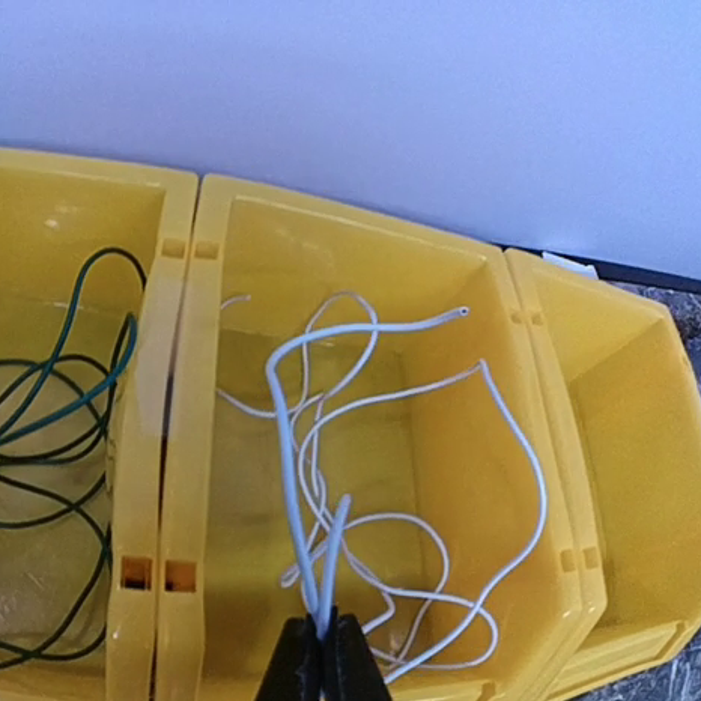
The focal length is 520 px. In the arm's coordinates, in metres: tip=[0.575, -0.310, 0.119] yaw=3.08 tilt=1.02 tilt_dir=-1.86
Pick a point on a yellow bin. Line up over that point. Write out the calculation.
Yellow bin: at (20, 217)
Where the gripper would land: (234, 643)
Gap right in the image ≈ -0.097 m
Gap up in the image ≈ 0.123 m
Image right, in the arm's axes = (cos(yaw), sin(yaw)) = (cos(3.08), sin(3.08)) = (-0.998, 0.062)
Image up, in the arm's axes = (-sin(yaw), cos(yaw)) = (-0.062, -0.998)
Move = gap right * image right + gap up * image up = -0.097 * (-0.998, 0.062) + 0.123 * (-0.062, -0.998) = (0.089, -0.129) m
Target = tip + move = (0.575, -0.310) + (0.089, -0.129) = (0.664, -0.439) m
Distance to move = sqrt(0.089^2 + (-0.129)^2) = 0.157 m
Lined up before moving (within 0.02 m)? 0.157 >= 0.02, so no
